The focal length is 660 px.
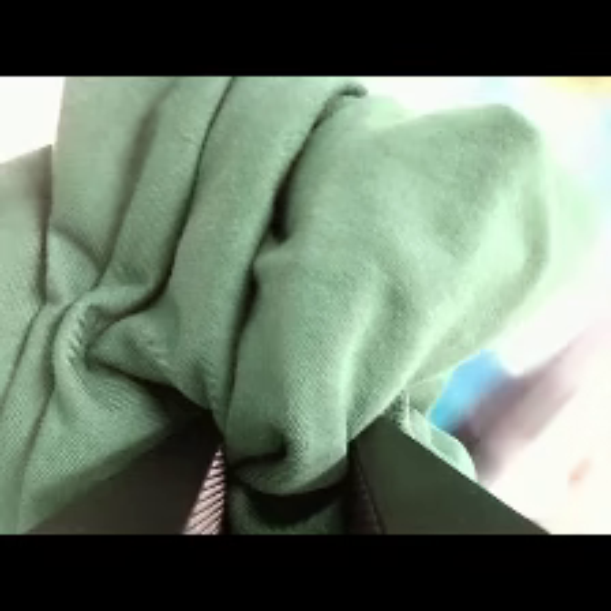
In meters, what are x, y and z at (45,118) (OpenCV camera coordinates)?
(-0.107, -0.088, 0.290)

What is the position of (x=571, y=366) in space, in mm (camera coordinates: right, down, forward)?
(242, 43, 553)

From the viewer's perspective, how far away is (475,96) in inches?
17.72

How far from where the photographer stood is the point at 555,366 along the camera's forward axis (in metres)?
0.54

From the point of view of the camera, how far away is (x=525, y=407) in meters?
0.53

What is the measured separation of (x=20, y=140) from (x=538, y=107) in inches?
14.60

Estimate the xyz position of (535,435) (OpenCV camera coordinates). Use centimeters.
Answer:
(20.6, 9.8, 53.7)

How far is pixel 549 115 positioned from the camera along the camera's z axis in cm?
49.1

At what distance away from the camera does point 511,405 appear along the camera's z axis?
51.8 cm

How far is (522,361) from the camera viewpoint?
1.698ft

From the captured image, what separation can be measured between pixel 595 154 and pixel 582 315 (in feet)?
0.43

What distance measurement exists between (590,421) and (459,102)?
1.027 feet

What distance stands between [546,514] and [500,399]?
0.413ft

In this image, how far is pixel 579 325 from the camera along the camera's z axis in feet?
1.81

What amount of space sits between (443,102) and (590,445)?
341 mm

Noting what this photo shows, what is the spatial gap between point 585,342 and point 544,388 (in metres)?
0.06

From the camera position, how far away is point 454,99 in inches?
17.27

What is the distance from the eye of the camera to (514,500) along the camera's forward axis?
52.9 centimetres
